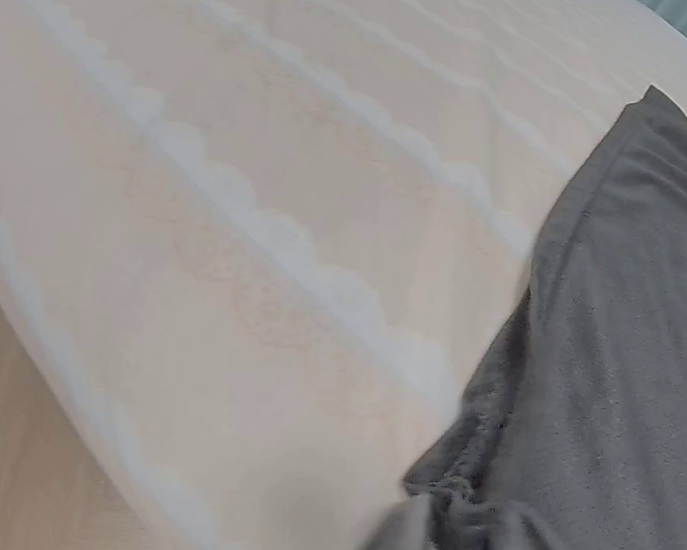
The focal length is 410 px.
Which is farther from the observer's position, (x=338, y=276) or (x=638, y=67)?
(x=638, y=67)

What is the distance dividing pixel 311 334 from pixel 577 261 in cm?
10.7

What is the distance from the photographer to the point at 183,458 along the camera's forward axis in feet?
0.34

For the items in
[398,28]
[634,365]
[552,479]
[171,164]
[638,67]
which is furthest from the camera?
[638,67]

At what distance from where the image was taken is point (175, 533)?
10.1cm

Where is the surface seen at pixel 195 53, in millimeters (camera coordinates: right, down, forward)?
(-74, -102, 185)

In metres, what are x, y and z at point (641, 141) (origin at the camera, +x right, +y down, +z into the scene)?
(0.197, -0.096, 0.224)

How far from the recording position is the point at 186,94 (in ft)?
0.55

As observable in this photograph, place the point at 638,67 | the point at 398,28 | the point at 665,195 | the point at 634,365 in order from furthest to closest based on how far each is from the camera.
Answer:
the point at 638,67
the point at 398,28
the point at 665,195
the point at 634,365

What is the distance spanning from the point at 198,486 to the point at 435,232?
0.11 m

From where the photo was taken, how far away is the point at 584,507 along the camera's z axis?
0.09 m

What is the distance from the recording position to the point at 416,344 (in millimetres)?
121

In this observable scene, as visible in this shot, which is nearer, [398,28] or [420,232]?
[420,232]

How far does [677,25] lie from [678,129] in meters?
1.36

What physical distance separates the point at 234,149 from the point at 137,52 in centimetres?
8.5

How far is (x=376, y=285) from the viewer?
130 mm

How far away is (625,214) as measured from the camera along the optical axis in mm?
172

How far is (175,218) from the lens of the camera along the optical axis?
0.14 m

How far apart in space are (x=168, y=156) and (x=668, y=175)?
281mm

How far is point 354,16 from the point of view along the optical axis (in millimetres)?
242

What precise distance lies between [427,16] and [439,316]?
25.1 cm

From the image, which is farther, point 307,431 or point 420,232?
point 420,232

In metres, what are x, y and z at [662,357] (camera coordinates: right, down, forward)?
(0.121, 0.032, 0.124)
